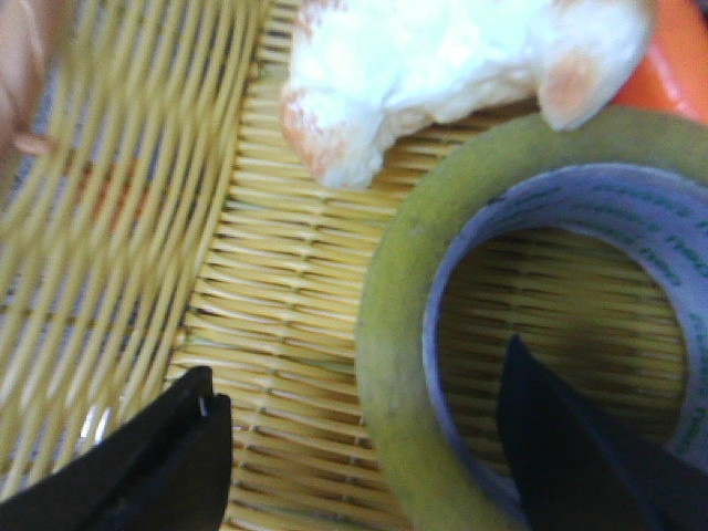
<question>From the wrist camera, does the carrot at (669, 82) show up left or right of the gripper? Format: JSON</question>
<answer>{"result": "right"}</answer>
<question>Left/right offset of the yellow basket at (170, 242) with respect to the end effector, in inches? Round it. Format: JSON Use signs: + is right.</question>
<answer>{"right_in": -2}</answer>
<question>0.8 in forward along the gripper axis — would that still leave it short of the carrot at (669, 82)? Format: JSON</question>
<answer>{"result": true}</answer>
